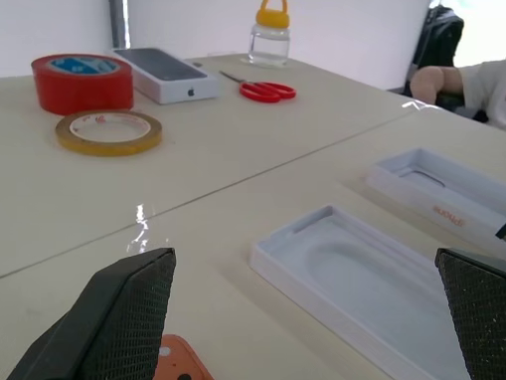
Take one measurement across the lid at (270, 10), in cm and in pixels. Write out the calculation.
Actual span ≈ 5.2 cm
Endpoints: (259, 10), (286, 10)
Span in the image = 286 - 259 = 27 px
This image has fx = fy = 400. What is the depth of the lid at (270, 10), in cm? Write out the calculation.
Depth = focal length · actual span / span in the image = 400 · 5.2 / 27 = 77.0 cm
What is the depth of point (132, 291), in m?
0.076
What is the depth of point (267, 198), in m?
0.356
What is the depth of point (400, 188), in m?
0.379
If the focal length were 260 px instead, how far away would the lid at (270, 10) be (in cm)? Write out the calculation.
Depth = focal length · actual span / span in the image = 260 · 5.2 / 27 = 50.1 cm
